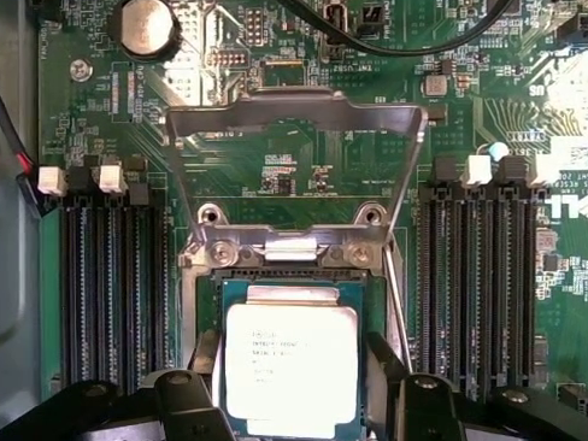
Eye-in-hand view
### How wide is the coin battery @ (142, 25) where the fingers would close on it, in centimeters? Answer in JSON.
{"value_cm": 2.1}

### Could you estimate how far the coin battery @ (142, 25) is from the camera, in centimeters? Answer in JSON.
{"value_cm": 16.3}

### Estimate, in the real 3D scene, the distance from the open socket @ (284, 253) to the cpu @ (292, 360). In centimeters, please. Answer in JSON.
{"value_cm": 3.5}

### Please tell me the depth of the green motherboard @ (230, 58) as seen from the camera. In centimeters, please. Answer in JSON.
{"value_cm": 16.6}

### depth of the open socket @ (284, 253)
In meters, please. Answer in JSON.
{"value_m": 0.160}

